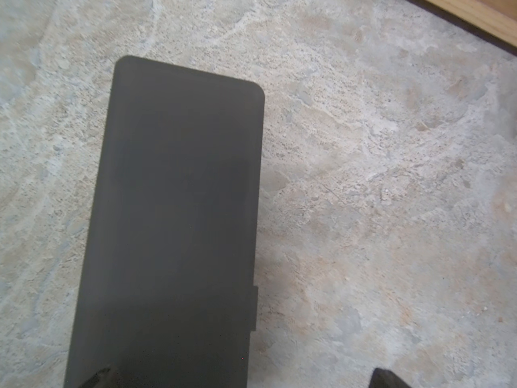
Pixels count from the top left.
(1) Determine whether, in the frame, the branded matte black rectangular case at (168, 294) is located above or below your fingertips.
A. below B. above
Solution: B.
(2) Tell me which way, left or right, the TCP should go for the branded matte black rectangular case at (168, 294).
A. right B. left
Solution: B.
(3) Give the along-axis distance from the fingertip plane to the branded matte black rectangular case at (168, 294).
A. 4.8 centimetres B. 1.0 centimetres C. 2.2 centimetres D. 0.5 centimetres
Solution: C.
